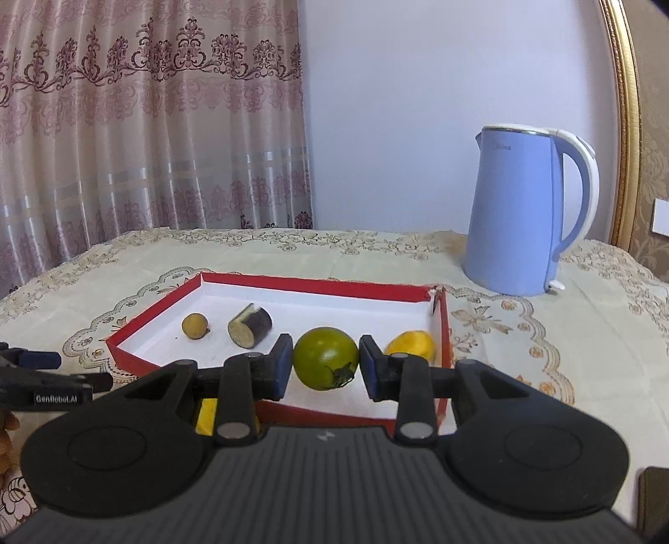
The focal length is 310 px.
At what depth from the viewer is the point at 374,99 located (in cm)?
110.1

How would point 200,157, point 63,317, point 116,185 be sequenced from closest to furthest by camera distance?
point 63,317, point 116,185, point 200,157

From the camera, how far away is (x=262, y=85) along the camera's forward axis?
44.87 inches

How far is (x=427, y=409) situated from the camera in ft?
0.208

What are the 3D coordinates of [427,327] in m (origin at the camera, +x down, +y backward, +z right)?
(0.068, -0.321, 0.111)

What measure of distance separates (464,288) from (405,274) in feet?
0.310

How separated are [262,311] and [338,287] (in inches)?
4.26

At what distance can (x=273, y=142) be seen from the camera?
1271 millimetres

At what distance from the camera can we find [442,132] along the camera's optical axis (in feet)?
3.289

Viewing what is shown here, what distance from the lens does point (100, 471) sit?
0.036m

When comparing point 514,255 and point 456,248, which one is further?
point 456,248

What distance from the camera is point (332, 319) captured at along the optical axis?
1.143 feet

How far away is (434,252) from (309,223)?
101.8 cm

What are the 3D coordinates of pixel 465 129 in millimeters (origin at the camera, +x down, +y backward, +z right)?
(-477, -950, 496)

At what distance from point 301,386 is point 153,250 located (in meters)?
0.535

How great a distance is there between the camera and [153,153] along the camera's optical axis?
917 millimetres

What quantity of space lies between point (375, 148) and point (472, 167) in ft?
1.296

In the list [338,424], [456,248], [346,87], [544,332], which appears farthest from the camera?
[346,87]

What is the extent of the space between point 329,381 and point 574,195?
3.251 ft

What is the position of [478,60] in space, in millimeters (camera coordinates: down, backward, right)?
(-722, -828, 541)

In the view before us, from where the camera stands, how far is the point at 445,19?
815 millimetres

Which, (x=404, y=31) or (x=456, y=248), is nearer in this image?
(x=456, y=248)

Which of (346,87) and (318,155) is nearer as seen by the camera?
(346,87)
